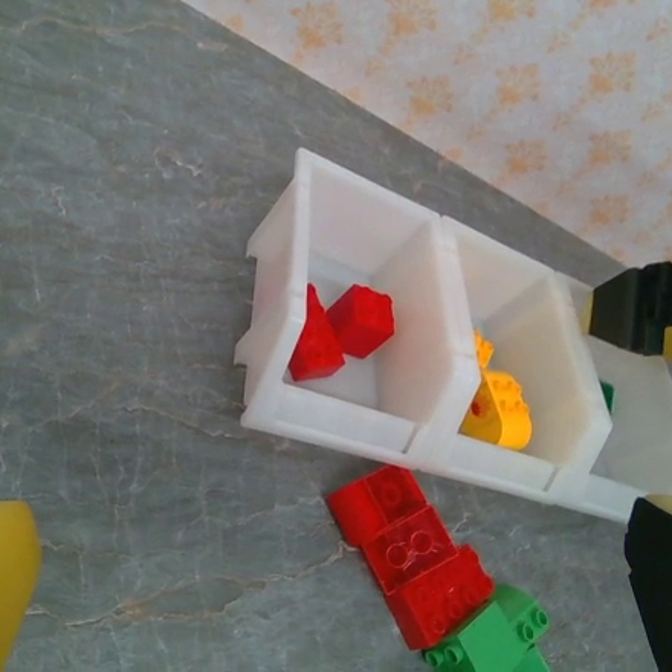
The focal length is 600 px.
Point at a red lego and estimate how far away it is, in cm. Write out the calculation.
Pixel: (361, 316)
Endpoints: (339, 343), (387, 295)
Apparent span = √((387 - 339)² + (343 - 295)²) = 68 px
Physical span ≈ 4.6 cm
Distance = focal length × physical span / apparent span = 600 × 4.6 / 68 = 40.6 cm
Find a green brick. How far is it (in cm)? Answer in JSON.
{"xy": [497, 640], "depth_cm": 32.8}
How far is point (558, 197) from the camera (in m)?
0.743
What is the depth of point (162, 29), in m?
0.528
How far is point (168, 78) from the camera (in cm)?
49.4
